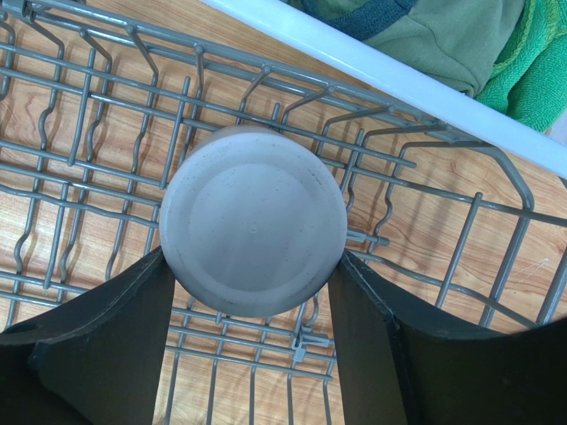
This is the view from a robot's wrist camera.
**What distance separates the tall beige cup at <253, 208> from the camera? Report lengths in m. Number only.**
0.12

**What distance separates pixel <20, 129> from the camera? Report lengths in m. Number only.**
0.23

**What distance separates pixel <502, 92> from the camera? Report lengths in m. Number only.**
0.23

